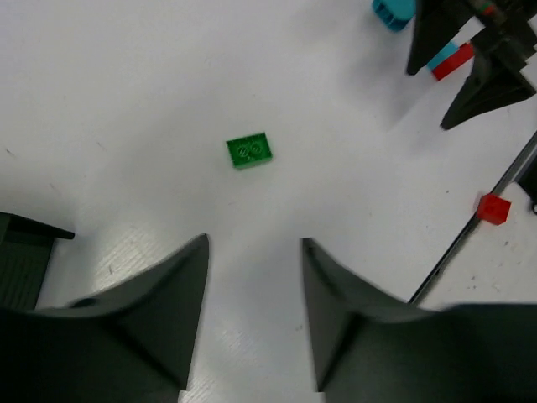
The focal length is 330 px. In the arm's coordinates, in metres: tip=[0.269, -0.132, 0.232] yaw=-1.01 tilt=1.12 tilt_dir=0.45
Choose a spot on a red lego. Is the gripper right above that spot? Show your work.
Red lego: at (492, 209)
Spot straight below the gripper: (219, 262)
Gap right in the image ≈ 0.362 m
Gap up in the image ≈ 0.077 m
Image right, in the arm's axes = (cos(yaw), sin(yaw)) = (cos(-1.01), sin(-1.01)) = (0.532, -0.847)
Image up, in the arm's axes = (-sin(yaw), cos(yaw)) = (0.847, 0.532)
Move = gap right * image right + gap up * image up = 0.362 * (0.532, -0.847) + 0.077 * (0.847, 0.532) = (0.258, -0.266) m
Goal = tip + move = (0.269, -0.132) + (0.258, -0.266) = (0.527, -0.398) m
Length of the move = sqrt(0.258^2 + (-0.266)^2) = 0.371 m
Lined up (within 0.02 m)? 0.371 >= 0.02, so no
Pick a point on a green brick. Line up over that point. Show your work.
Green brick: at (250, 150)
Spot straight below the gripper: (219, 262)
Gap right in the image ≈ 0.030 m
Gap up in the image ≈ 0.131 m
Image right, in the arm's axes = (cos(yaw), sin(yaw)) = (cos(-1.01), sin(-1.01)) = (0.532, -0.847)
Image up, in the arm's axes = (-sin(yaw), cos(yaw)) = (0.847, 0.532)
Move = gap right * image right + gap up * image up = 0.030 * (0.532, -0.847) + 0.131 * (0.847, 0.532) = (0.127, 0.044) m
Goal = tip + move = (0.269, -0.132) + (0.127, 0.044) = (0.396, -0.088) m
Length of the move = sqrt(0.127^2 + 0.044^2) = 0.134 m
Lined up to begin with (within 0.02 m)? 0.134 >= 0.02, so no
